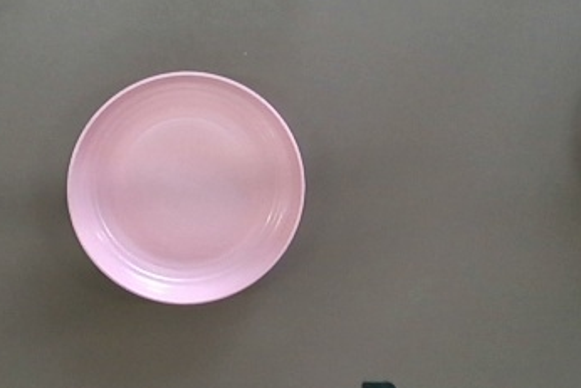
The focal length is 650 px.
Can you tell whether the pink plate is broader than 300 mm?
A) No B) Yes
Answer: A
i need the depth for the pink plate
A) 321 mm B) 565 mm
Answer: B
